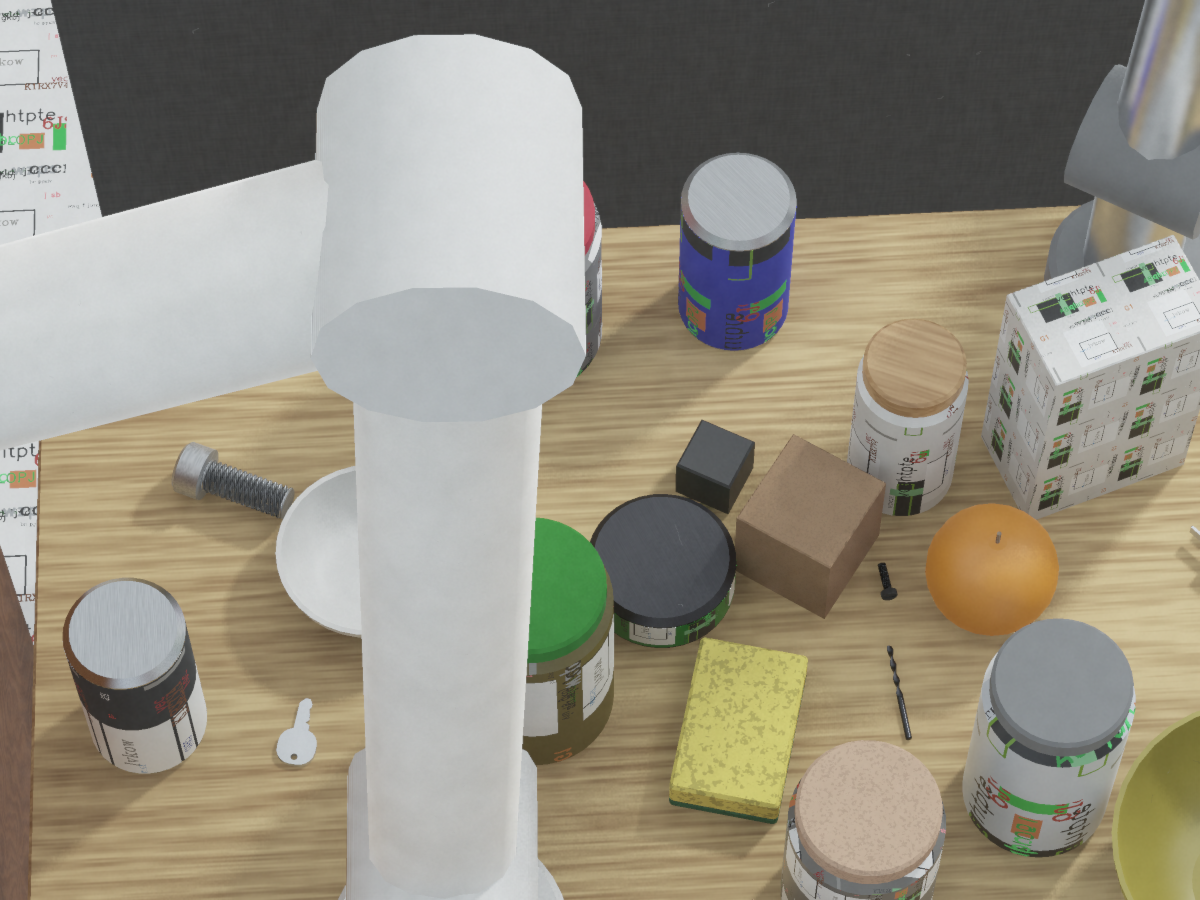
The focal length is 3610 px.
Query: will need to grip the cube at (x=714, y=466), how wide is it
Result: Around 0.04 m across.
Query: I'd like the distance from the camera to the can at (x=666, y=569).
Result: Depth: 2.04 m.
